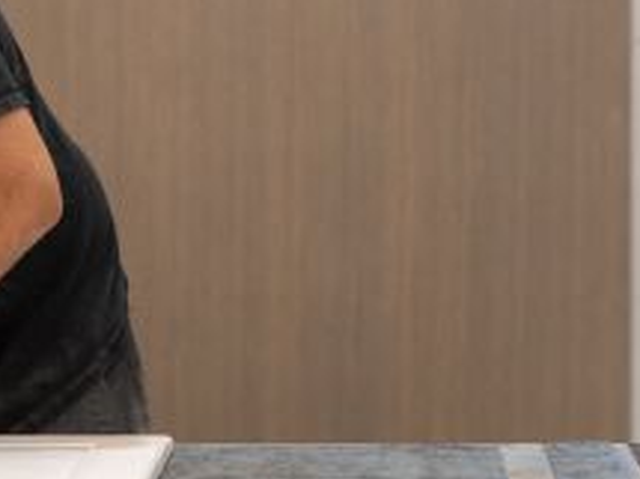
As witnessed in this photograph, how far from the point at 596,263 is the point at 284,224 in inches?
22.6

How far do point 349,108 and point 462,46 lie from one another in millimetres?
233

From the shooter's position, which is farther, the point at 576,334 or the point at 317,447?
the point at 576,334

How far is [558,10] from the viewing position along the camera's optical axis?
16.2 feet

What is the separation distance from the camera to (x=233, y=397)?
5023mm

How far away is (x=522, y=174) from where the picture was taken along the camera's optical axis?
16.4ft

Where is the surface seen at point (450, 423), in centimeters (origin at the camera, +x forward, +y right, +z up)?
(503, 24, -34)

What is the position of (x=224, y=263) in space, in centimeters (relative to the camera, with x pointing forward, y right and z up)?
(499, -18, -4)

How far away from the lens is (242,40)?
4934 mm

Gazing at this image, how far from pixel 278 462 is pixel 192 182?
2358mm

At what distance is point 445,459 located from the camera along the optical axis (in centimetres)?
266

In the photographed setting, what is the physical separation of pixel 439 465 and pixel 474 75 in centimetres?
238

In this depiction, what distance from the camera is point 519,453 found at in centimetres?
268

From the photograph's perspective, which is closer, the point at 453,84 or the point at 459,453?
the point at 459,453

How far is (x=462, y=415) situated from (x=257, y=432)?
38 cm

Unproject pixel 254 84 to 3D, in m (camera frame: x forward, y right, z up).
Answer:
(4.94, -0.12, 0.28)

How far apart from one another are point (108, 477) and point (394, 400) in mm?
2579

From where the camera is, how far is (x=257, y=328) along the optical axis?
198 inches

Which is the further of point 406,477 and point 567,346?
point 567,346

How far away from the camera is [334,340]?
502cm

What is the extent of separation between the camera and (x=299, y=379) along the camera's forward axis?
5.03 m
